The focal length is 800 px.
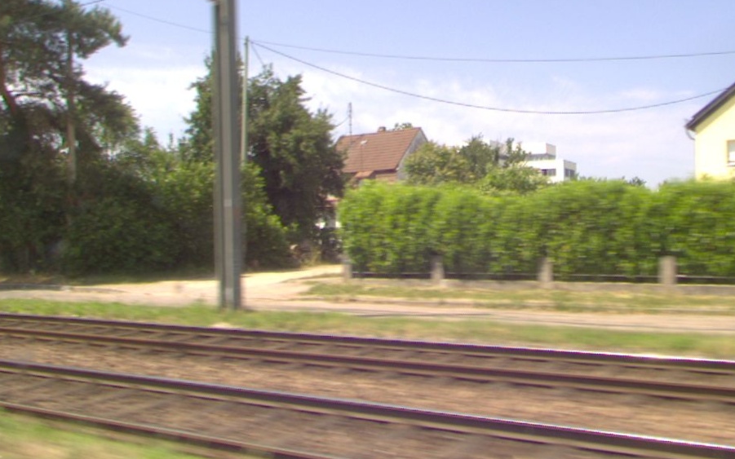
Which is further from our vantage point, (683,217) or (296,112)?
(296,112)

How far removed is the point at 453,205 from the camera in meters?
21.3

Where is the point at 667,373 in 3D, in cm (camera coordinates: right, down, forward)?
(340, 157, 883)

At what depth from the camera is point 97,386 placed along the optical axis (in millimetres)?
9232

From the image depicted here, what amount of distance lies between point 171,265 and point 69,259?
440 centimetres

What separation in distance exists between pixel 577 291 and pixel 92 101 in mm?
20846

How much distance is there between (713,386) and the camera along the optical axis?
7363 millimetres

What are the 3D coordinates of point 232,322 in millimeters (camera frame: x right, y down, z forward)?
(-2383, 1614, 14562)

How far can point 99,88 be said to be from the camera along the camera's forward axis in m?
31.5

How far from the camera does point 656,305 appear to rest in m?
17.1

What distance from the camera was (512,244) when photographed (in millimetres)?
20447

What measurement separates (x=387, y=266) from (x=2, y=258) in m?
19.6

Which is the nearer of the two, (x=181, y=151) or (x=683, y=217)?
(x=683, y=217)

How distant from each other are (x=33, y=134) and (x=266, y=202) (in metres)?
11.7

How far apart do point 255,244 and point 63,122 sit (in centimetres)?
985

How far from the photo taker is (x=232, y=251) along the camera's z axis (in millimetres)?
15342

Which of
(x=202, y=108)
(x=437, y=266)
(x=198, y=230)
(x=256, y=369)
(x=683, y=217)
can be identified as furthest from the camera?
(x=202, y=108)

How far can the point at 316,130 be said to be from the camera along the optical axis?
40.8 metres

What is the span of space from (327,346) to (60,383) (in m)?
3.64

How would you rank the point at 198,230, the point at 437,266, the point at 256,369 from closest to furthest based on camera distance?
the point at 256,369, the point at 437,266, the point at 198,230

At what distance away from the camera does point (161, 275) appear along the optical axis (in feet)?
107

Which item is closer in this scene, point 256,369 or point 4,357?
point 256,369

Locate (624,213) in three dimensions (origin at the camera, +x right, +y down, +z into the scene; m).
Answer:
(6.13, -0.38, 18.69)
